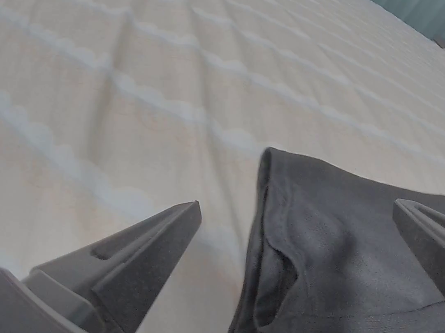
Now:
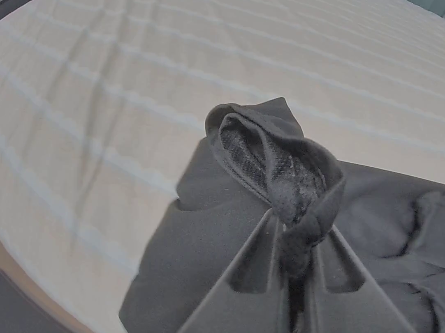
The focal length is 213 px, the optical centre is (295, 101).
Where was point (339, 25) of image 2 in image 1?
[393, 55]
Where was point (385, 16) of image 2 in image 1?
[410, 45]
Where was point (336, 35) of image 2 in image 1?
[399, 67]
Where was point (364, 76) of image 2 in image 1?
[436, 115]
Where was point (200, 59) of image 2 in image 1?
[324, 92]
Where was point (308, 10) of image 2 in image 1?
[365, 35]
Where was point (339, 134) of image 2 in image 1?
out of view
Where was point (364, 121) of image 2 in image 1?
out of view
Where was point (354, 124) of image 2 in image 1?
out of view
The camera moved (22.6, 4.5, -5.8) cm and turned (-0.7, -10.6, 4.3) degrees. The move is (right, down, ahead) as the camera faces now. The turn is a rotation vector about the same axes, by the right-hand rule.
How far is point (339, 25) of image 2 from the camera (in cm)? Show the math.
Match in image 1: (393, 55)
Lens distortion: too large to triangulate
Depth by eye ≈ 52.4 cm
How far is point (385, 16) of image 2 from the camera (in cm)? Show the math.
Match in image 1: (410, 45)
Lens distortion: too large to triangulate
Depth by eye ≈ 70.8 cm
